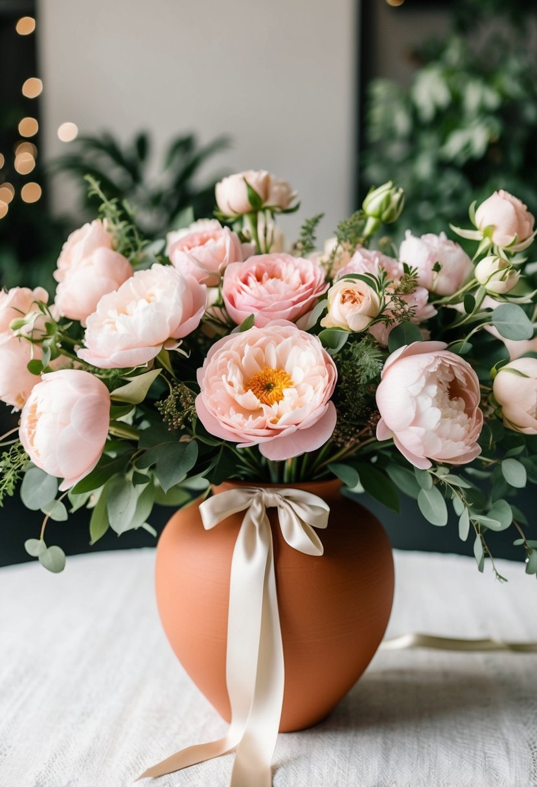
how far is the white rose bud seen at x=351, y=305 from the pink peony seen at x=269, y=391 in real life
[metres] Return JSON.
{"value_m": 0.090}

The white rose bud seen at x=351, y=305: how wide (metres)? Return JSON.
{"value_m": 0.047}

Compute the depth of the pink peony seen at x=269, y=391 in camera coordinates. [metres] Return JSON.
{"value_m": 0.878}

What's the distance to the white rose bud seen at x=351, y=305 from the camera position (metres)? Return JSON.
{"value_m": 0.865}

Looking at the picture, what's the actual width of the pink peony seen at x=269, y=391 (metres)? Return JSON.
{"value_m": 0.105}

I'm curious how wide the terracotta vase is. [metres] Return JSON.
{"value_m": 0.190}

